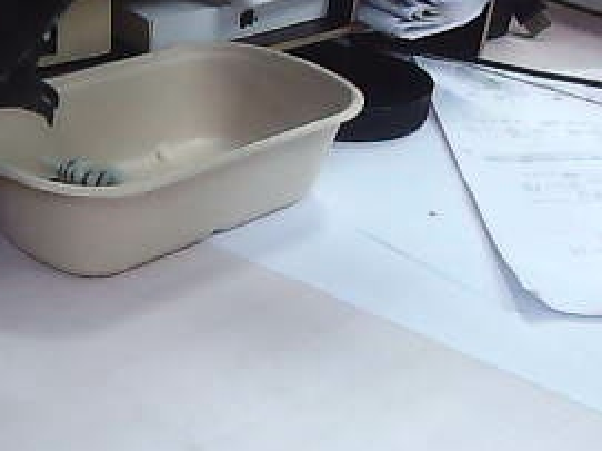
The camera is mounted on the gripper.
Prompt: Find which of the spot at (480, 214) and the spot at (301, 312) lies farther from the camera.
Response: the spot at (480, 214)

